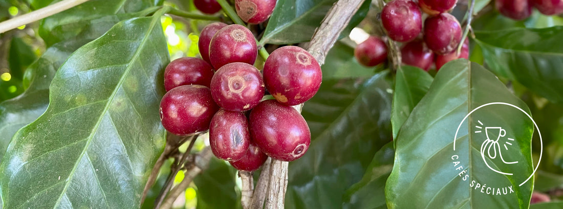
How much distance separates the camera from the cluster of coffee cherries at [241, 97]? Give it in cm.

11.7 centimeters

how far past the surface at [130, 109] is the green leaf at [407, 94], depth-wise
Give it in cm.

3.6 centimeters

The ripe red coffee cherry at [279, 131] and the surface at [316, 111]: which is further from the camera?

the surface at [316, 111]

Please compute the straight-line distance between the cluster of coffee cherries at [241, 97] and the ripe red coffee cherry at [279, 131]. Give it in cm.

1.2 centimeters

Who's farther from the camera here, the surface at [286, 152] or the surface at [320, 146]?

the surface at [320, 146]

